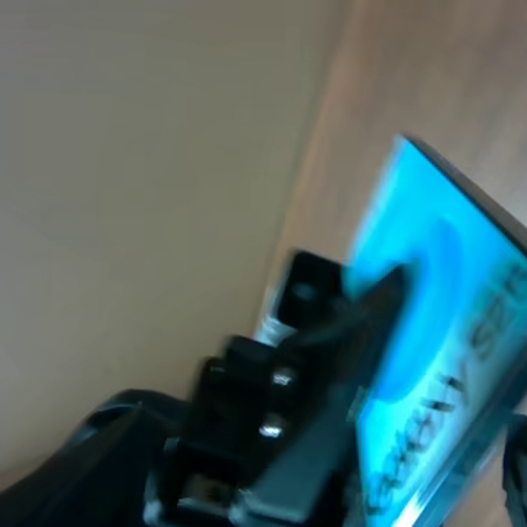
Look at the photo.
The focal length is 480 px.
Query: Where is the phone left-right relative to the gripper fingers, and how far? Tell me briefly.
Result: Roughly 3.3 centimetres right.
Query: In the tool frame, what's the up-or-down component of the offset to the phone from the tool axis? Tell me briefly.
Result: Target offset 2.4 centimetres up.
